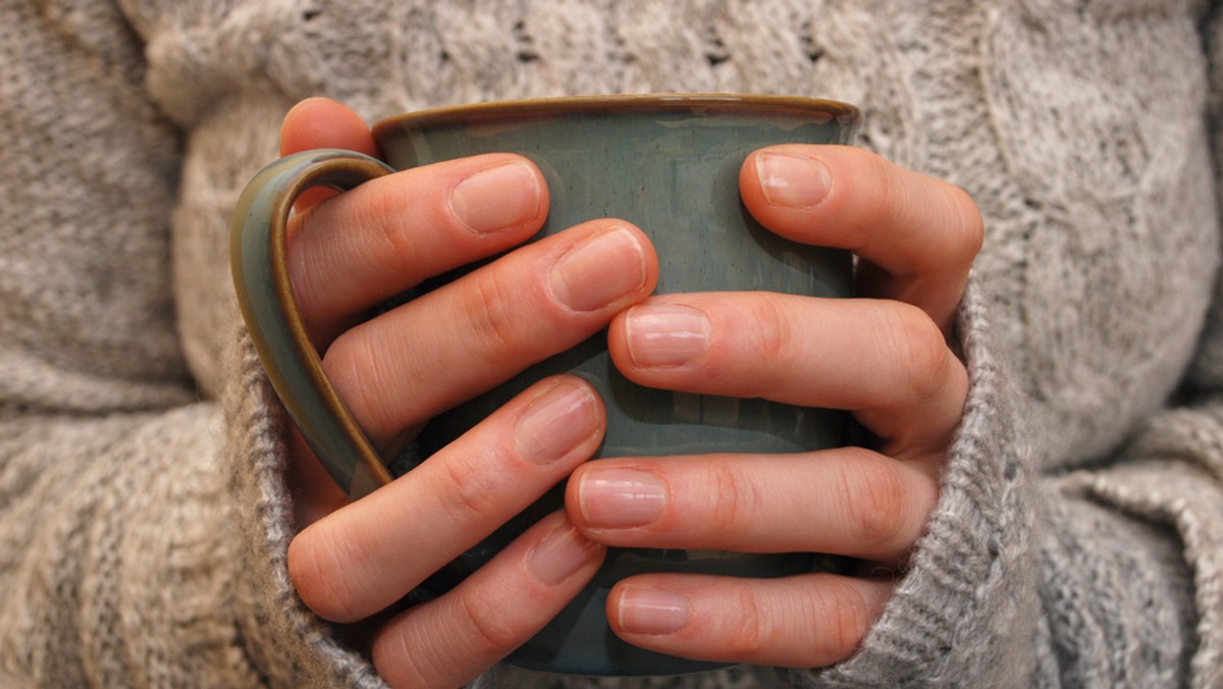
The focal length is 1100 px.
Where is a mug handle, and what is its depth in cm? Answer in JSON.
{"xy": [286, 317], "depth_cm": 20.5}
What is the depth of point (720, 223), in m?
0.21
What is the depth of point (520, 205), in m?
0.21
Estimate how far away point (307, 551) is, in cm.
22.8
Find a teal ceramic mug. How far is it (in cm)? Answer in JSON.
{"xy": [585, 182], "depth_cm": 21.0}
